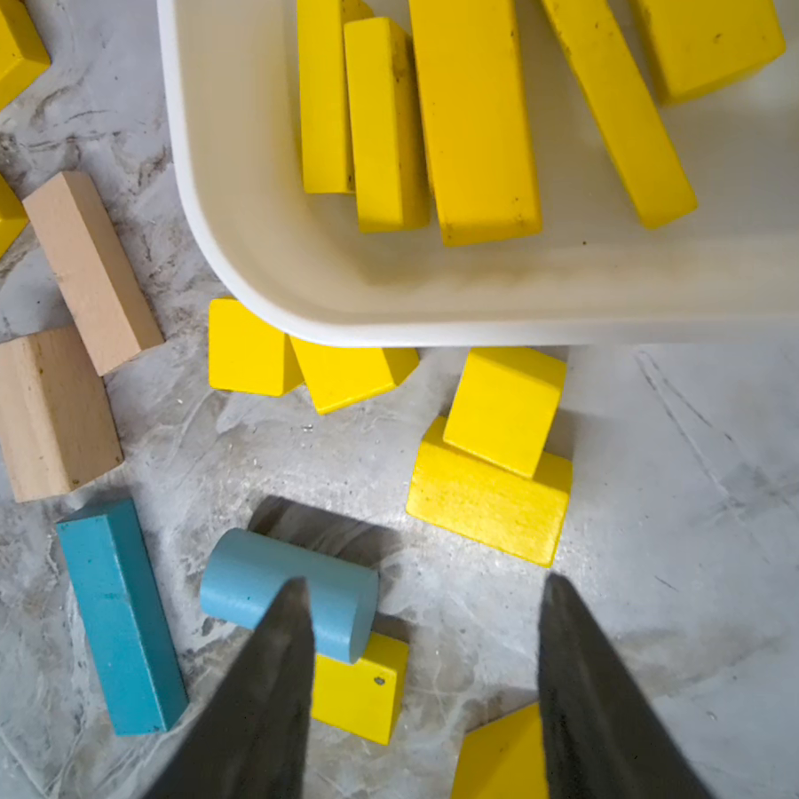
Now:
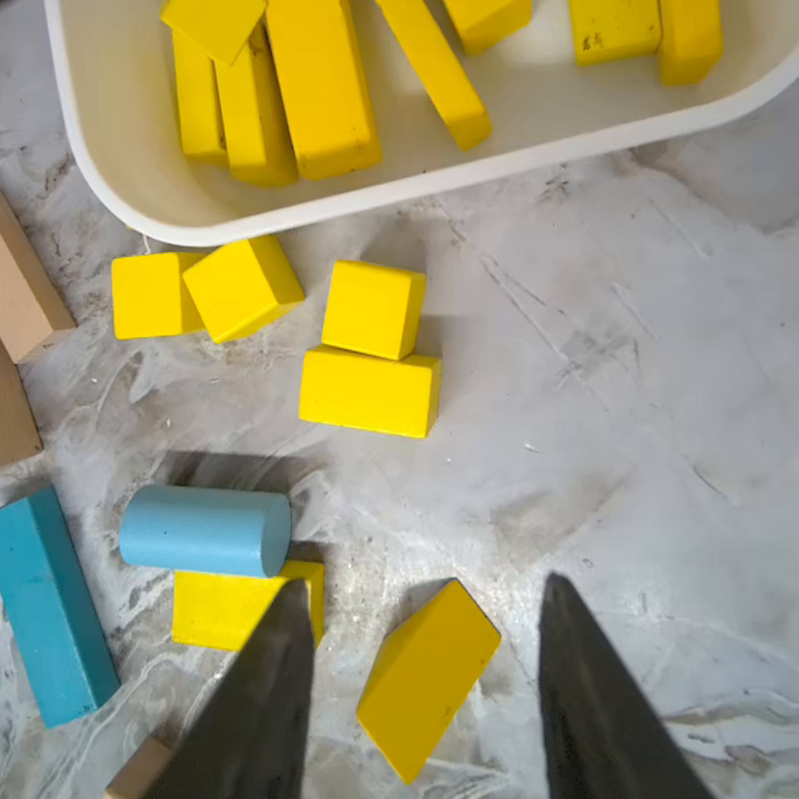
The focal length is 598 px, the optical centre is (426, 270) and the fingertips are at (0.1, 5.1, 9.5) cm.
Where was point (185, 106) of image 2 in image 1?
[308, 134]
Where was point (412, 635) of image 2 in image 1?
[511, 746]
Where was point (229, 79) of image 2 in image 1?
[364, 112]
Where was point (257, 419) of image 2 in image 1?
[351, 480]
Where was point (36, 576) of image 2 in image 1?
[112, 592]
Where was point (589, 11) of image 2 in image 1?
out of view
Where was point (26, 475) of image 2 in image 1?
[105, 483]
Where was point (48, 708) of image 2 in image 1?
[118, 718]
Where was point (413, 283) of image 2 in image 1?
[555, 389]
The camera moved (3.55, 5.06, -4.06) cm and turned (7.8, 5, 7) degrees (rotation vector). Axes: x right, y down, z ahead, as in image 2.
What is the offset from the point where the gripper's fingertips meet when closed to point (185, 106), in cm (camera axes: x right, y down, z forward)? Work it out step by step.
In image 1: (308, 134)
Lens distortion: small
With the camera's turn undone = (308, 134) rotated by (-7.8, -5, -7) degrees = (245, 234)
Parallax in y = 234 - 106 = 128 px
Pixels from centre = 234 - 270 = -36 px
Depth = (focal length * move down - pixels from centre * move ahead) / parallax = (598 * 5.06 - (-36) * (-4.06)) / 128 = (3025.88 - 146.16) / 128 = 2879.72 / 128 = 22.5 cm
Right of the camera: about -9.1 cm
Down from the camera: about -5.7 cm
Offset = (right, down, depth) - fingertips = (-9.1, -5.7, 22.5) - (0.1, 5.1, 9.5) = (-9.2, -10.8, 13.0) cm
Is that point where the fingertips would close? no
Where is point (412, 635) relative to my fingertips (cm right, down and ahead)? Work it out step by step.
In image 1: (511, 746)
Lens distortion: small
With the camera's turn undone = (511, 746) rotated by (-7.8, -5, -7) degrees = (535, 875)
Parallax in y = 875 - 635 = 240 px
Pixels from centre = 875 - 270 = 605 px
Depth = (focal length * move down - pixels from centre * move ahead) / parallax = (598 * 5.06 - 605 * (-4.06)) / 240 = (3025.88 - (-2456.3)) / 240 = 5482.18 / 240 = 22.8 cm
Right of the camera: about -0.5 cm
Down from the camera: about 12.9 cm
Offset = (right, down, depth) - fingertips = (-0.5, 12.9, 22.8) - (0.1, 5.1, 9.5) = (-0.6, 7.8, 13.3) cm
Is that point where the fingertips would close? no
